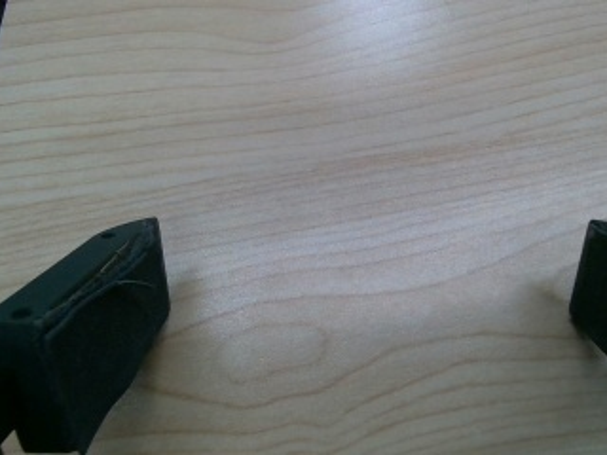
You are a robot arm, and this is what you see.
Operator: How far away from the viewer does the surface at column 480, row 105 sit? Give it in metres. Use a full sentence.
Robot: Relative to the camera, the surface at column 480, row 105 sits at a depth of 0.118 metres.
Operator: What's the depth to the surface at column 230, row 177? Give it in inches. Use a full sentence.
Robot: The estimated depth of the surface at column 230, row 177 from the camera is 4.4 inches.
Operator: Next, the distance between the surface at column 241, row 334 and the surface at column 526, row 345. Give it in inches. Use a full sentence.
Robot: distance from the surface at column 241, row 334 to the surface at column 526, row 345 is roughly 2.6 inches
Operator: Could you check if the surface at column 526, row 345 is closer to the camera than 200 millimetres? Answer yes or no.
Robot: yes
